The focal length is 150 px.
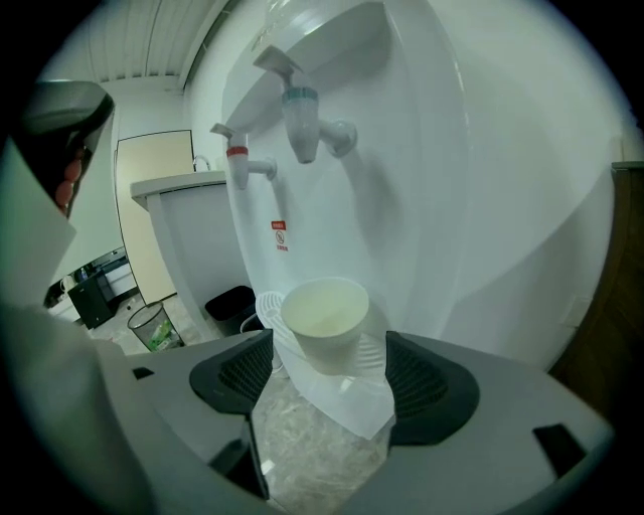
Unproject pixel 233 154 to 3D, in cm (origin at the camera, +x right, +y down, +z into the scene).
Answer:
(-9.7, -11.1, 13.2)

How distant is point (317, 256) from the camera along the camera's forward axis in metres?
0.17

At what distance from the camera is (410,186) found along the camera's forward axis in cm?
9.3

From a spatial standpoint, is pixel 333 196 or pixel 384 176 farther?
pixel 333 196

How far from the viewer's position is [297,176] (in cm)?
15.1

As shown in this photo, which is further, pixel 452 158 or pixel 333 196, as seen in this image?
pixel 333 196

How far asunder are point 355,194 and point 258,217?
0.16 m

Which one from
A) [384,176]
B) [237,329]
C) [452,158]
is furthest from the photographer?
[237,329]

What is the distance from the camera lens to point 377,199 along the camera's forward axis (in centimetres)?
11.1

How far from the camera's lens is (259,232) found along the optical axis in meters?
0.23

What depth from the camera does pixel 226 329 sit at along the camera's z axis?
50.3 cm

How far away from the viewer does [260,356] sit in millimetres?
71

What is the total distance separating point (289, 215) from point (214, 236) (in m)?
0.56

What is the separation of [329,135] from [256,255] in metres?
0.22

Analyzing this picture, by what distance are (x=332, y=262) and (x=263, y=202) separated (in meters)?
0.13

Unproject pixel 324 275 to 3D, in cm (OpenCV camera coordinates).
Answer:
(0.1, 2.2, 17.6)

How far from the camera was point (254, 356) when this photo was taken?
0.07m

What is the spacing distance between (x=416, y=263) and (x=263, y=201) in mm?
200

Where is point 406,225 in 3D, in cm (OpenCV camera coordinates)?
(6.2, -2.3, 10.5)

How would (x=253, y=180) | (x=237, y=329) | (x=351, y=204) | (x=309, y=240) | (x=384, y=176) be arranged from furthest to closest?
(x=237, y=329), (x=253, y=180), (x=309, y=240), (x=351, y=204), (x=384, y=176)

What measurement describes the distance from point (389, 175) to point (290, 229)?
5.04 inches

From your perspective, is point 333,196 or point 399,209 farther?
point 333,196

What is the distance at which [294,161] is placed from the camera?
14.6 centimetres
